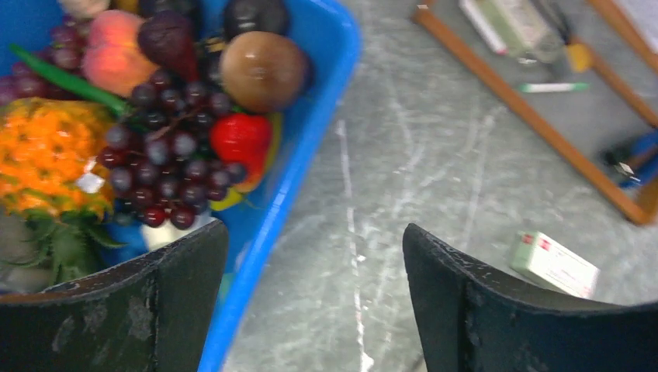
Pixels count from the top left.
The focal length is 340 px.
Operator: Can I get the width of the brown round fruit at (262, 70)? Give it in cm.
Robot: 7.5 cm
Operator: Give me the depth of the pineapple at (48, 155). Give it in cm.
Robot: 25.0 cm
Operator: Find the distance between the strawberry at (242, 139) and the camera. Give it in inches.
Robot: 12.0 in
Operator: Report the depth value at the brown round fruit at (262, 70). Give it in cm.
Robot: 28.7 cm
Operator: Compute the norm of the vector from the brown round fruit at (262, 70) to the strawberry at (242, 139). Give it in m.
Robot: 0.064 m
